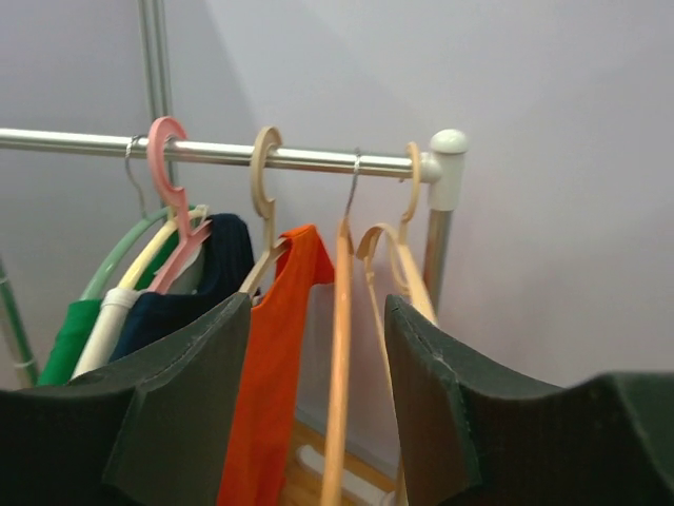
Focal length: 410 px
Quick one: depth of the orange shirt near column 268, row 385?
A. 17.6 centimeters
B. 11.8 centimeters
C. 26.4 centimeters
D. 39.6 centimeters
D. 39.6 centimeters
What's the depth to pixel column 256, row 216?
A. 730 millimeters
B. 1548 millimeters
A. 730 millimeters
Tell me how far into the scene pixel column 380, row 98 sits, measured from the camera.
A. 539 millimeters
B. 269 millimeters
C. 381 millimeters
A. 539 millimeters
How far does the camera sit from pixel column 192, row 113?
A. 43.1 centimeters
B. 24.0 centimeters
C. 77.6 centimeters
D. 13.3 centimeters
C. 77.6 centimeters
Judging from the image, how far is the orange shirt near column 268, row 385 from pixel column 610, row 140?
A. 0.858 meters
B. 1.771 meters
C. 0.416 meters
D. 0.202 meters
C. 0.416 meters
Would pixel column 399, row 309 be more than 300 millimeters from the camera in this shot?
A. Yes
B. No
B. No
